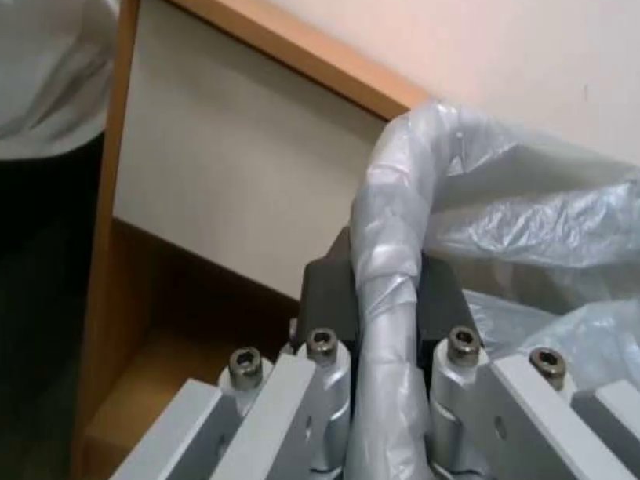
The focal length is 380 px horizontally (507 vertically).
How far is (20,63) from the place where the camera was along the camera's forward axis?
0.286 meters

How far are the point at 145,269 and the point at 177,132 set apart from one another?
210 mm

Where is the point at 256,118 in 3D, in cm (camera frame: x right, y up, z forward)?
(-5.0, 7.4, 31.2)

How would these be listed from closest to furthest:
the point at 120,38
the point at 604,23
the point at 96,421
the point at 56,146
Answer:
the point at 120,38 → the point at 56,146 → the point at 96,421 → the point at 604,23

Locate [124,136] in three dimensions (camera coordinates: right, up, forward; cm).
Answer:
(-16.2, 6.4, 32.5)

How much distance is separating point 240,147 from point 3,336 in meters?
0.393

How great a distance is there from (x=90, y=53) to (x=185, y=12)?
0.136m

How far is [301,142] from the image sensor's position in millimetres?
316

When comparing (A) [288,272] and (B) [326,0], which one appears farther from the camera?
(B) [326,0]

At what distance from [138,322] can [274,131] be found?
319 mm

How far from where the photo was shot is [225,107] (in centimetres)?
31.1

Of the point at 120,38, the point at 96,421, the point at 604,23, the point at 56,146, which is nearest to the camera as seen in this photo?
the point at 120,38

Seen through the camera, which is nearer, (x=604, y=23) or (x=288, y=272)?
(x=288, y=272)

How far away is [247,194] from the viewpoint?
13.10 inches

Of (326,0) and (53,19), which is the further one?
(326,0)

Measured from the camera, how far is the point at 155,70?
307 mm

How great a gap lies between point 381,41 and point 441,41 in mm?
93

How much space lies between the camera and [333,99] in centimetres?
30.1

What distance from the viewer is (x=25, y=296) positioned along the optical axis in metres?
0.507

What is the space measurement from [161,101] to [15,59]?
0.097 metres

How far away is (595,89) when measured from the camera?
1.970ft

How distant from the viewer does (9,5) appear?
269 mm

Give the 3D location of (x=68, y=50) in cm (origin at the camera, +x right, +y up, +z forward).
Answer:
(-21.5, 12.2, 33.6)
